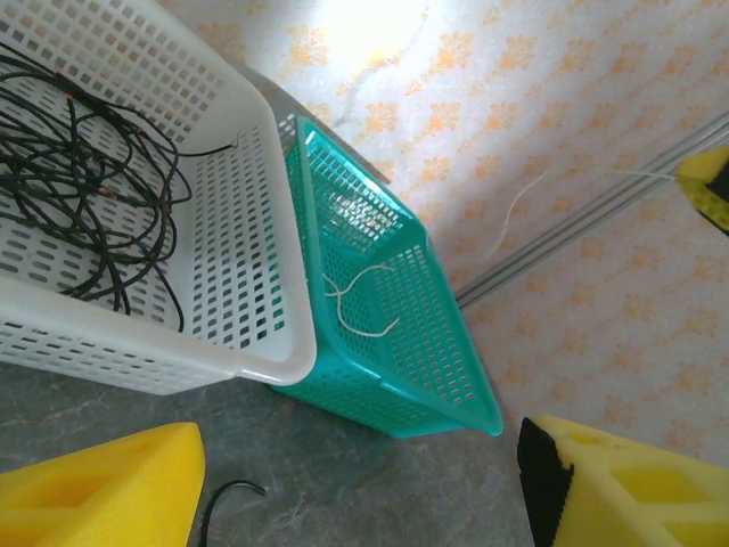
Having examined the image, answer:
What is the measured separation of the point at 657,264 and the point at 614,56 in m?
0.376

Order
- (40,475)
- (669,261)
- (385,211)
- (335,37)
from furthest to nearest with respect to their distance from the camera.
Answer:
(669,261), (385,211), (335,37), (40,475)

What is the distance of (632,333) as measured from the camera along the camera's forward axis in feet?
2.572

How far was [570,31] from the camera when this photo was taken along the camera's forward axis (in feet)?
1.925

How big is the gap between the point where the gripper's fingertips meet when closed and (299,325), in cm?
19.4

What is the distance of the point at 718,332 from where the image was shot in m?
0.708

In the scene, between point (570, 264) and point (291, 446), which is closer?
point (291, 446)

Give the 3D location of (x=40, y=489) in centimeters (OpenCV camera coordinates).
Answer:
(-4.8, 3.3, 6.7)

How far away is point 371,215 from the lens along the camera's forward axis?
639 millimetres

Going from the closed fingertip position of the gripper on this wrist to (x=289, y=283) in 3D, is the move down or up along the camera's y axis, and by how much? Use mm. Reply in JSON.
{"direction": "up", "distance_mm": 29}

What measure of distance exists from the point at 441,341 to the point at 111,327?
1.350 feet

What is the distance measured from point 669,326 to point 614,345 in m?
0.090

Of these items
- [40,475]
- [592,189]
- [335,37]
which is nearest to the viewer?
[40,475]

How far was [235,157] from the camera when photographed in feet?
1.410

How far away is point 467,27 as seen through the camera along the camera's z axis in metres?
0.550

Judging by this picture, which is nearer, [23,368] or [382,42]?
[23,368]

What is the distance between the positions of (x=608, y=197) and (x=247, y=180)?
2.449 ft

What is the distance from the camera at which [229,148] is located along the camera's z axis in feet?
1.453

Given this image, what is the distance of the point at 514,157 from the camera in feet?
2.428

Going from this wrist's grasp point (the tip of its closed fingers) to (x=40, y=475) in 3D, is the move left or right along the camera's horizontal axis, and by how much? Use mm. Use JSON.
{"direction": "left", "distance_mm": 51}

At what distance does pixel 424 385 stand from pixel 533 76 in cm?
45.6

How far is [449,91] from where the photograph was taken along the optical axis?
61.3 cm

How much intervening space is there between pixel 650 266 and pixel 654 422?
0.272 meters

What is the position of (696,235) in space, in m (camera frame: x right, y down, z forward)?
(0.587, -0.068, 0.772)

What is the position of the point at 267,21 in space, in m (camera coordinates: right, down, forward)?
(-0.100, -0.277, 0.485)

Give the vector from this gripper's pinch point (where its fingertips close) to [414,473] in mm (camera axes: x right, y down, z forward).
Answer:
(57, 176, 380)

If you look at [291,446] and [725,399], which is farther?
[725,399]
